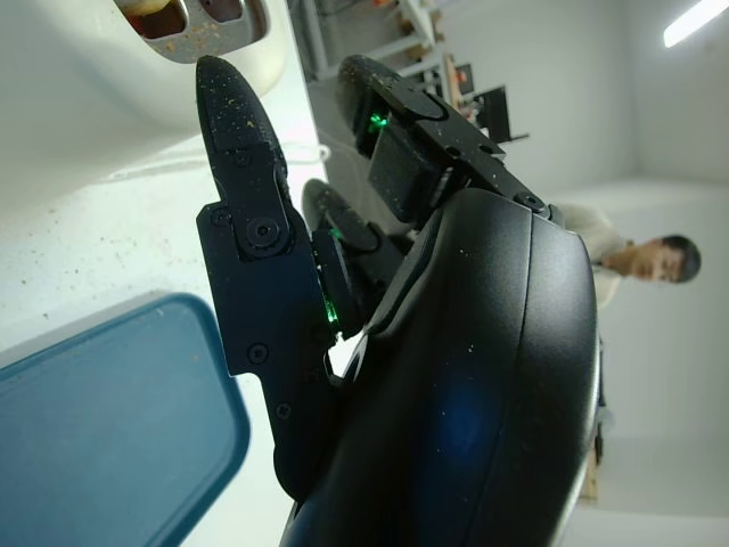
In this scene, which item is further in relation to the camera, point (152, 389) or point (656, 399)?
point (656, 399)

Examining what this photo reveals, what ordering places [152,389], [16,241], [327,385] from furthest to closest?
1. [152,389]
2. [16,241]
3. [327,385]

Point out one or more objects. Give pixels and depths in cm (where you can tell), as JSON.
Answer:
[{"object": "person", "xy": [655, 255]}, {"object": "toaster", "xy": [125, 68], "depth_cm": 8.9}, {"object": "blue tray", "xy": [103, 434], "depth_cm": 21.7}]

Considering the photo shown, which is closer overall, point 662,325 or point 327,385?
point 327,385

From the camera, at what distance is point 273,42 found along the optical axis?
15.4 cm

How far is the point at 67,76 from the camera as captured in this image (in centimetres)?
8.8

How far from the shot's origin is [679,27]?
236.1cm

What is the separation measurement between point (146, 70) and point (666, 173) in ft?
13.532

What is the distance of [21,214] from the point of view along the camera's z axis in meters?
0.189

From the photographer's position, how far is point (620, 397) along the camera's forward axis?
2.817 m

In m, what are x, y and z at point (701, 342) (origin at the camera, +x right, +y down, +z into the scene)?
(2.700, 0.579, 2.573)

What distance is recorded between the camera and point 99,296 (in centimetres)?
22.3

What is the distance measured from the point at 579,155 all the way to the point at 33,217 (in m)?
3.931

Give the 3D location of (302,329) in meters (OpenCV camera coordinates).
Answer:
(-0.010, 0.013, 0.071)

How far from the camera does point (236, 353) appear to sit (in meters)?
0.071

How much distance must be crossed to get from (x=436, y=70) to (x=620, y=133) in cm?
197.0

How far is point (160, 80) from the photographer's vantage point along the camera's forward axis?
9.7 cm

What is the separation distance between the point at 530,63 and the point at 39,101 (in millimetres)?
3815
